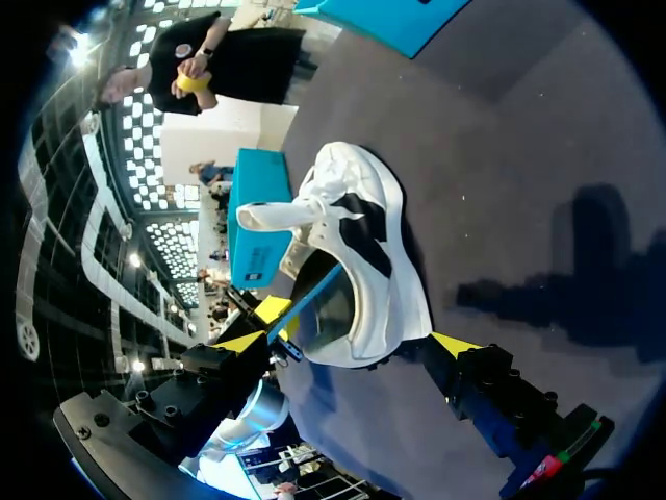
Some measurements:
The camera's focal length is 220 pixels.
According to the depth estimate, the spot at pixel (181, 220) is 540.2 cm from the camera.
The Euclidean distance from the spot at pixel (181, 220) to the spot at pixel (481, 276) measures 757.6 cm.
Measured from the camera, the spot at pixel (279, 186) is 53.2 cm away.
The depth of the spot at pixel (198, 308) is 593.6 cm.
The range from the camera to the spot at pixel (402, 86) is 21.8 cm.
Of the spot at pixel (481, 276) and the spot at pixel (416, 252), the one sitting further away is the spot at pixel (416, 252).
